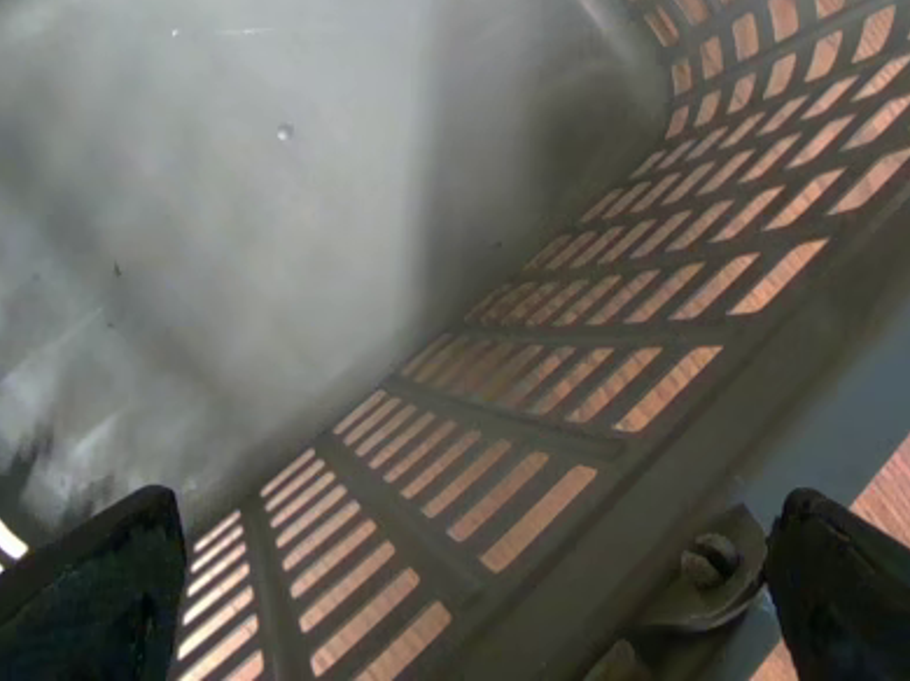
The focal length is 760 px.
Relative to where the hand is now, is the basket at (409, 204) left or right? left
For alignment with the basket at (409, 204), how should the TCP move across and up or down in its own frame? left: 29 millimeters / down: 62 millimeters
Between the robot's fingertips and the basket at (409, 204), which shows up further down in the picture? the robot's fingertips
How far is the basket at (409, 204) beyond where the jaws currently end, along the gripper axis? roughly 267 millimeters
